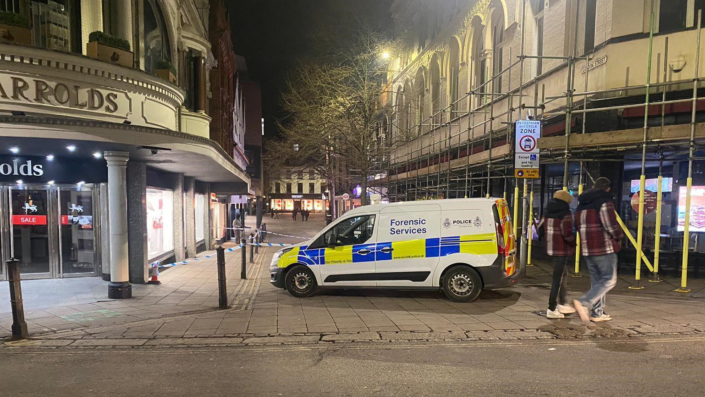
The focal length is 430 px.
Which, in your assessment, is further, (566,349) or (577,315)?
(577,315)

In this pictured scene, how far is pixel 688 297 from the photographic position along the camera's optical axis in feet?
26.1

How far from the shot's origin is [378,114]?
2315cm

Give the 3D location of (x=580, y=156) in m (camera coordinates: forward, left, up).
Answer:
(10.60, -5.66, 1.05)

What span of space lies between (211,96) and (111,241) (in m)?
9.61

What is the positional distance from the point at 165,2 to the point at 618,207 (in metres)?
13.2

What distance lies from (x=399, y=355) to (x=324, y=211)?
236ft

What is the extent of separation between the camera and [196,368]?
493 cm

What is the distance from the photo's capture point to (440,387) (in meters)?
4.29

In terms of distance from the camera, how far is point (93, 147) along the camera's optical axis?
28.3 feet

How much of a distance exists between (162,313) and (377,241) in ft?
13.6

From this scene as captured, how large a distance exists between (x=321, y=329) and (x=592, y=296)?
4.08 meters

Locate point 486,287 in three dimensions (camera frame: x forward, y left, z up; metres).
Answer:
(7.88, -2.47, -1.65)

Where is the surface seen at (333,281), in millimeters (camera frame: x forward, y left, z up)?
(8526, 372, -1664)

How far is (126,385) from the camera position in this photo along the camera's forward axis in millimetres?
4471

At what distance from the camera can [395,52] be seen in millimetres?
26322

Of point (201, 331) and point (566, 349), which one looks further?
point (201, 331)

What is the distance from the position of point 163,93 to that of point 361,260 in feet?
19.3

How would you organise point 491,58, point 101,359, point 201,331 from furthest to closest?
point 491,58 → point 201,331 → point 101,359

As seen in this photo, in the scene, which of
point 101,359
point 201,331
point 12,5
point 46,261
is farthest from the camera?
point 46,261

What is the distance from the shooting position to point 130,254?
1046 centimetres

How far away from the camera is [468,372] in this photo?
4667 mm

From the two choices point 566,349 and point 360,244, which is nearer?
point 566,349
